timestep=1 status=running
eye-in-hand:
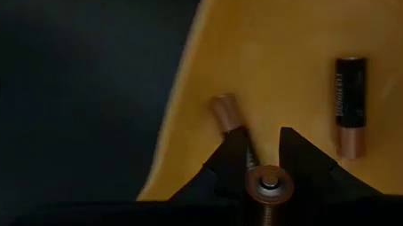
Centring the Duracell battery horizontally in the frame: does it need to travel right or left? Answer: left
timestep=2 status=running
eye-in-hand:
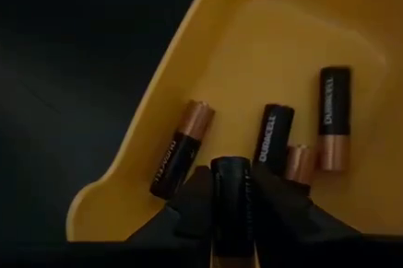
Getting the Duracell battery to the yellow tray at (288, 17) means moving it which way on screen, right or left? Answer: right
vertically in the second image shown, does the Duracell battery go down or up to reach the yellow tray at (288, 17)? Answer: up
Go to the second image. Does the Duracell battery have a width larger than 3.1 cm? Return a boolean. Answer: false
